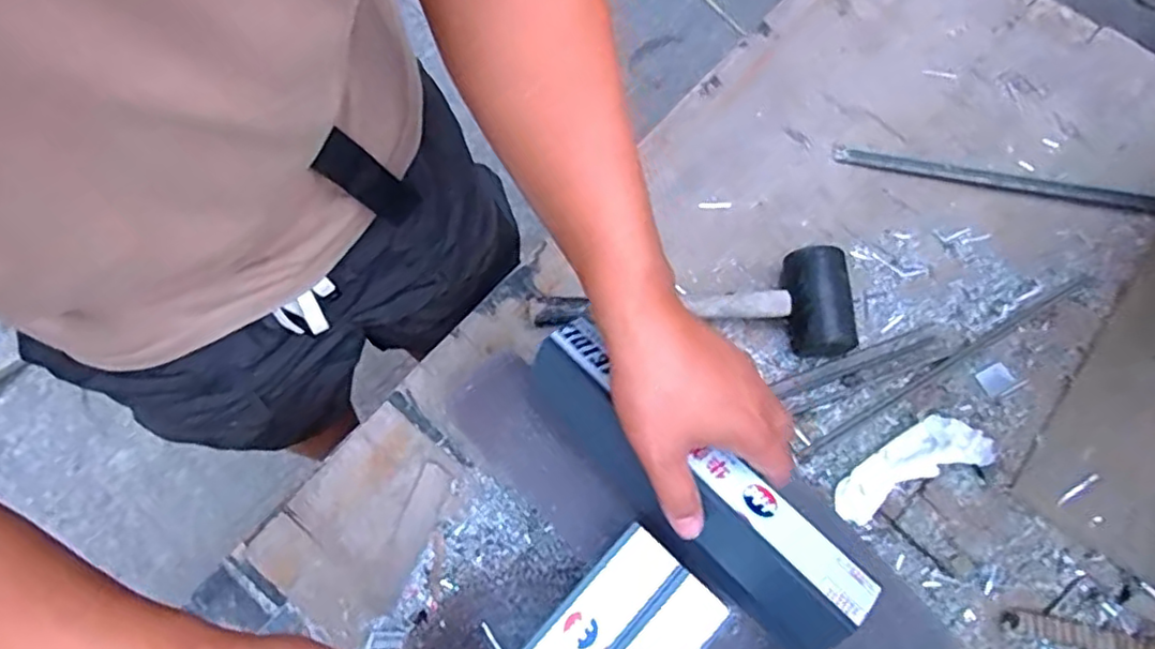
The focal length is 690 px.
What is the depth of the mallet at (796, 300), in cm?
66.4
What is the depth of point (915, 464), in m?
0.630
